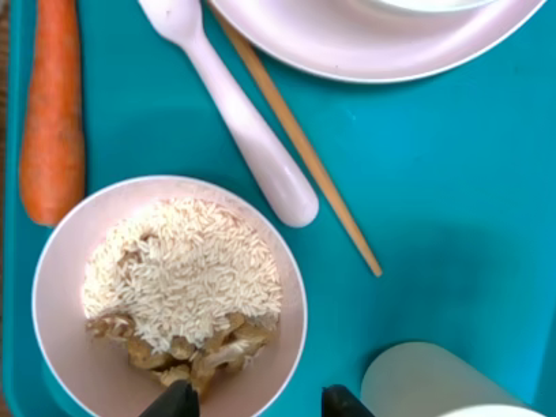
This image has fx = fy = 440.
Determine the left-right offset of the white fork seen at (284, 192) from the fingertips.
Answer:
Right 1.2 cm
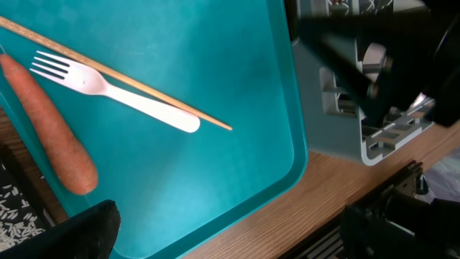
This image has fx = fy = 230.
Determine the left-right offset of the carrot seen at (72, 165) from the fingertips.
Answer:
Left 13.9 cm
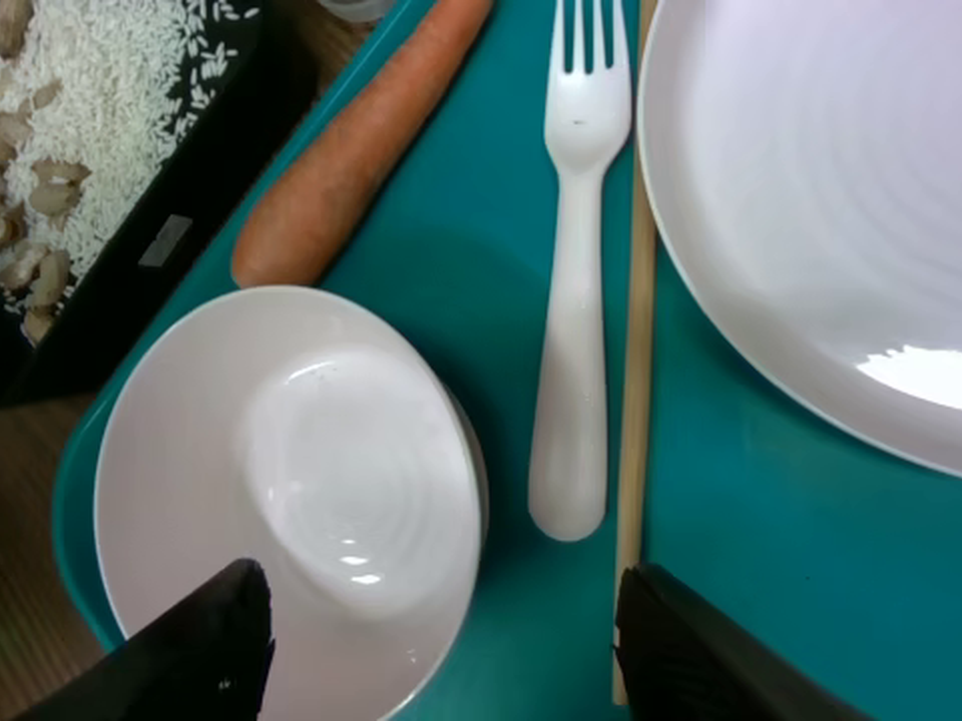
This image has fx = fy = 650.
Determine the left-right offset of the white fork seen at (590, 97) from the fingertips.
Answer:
Right 4.2 cm
